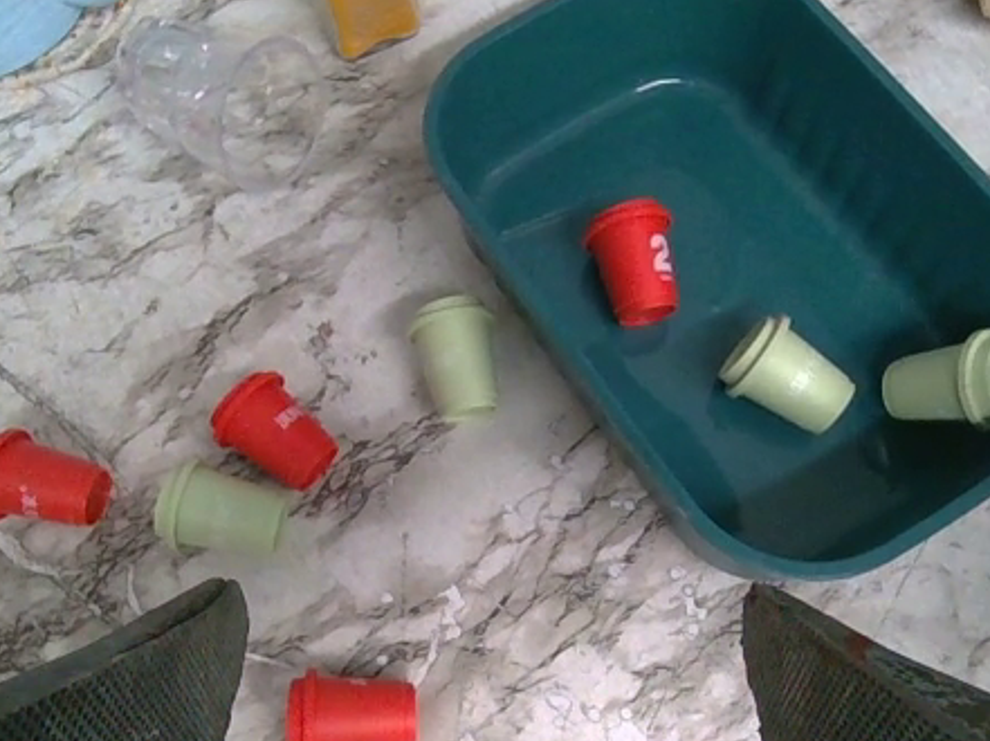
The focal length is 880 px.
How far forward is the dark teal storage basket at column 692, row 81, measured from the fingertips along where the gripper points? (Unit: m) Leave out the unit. 0.314
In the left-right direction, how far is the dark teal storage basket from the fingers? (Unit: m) right by 0.093
